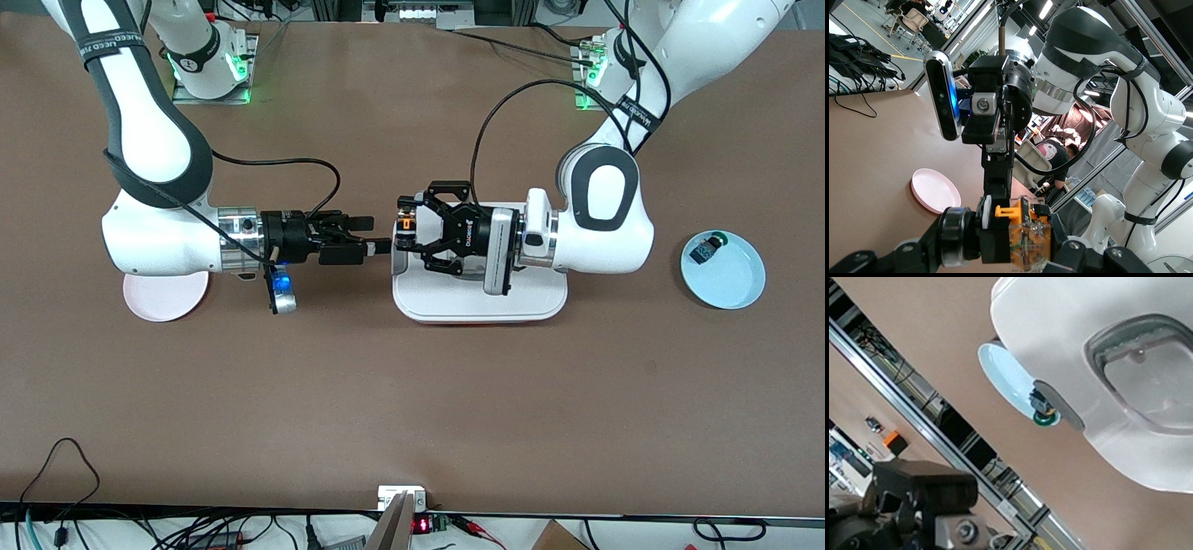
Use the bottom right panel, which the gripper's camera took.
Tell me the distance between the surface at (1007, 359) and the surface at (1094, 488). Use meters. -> 0.369 meters
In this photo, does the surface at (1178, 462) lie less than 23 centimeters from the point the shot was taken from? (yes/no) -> No
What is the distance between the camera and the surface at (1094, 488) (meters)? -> 1.116 meters
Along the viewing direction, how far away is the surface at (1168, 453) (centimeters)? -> 42.4 centimeters
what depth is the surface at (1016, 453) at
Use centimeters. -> 135.4 centimeters
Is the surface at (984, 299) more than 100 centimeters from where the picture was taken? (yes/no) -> No
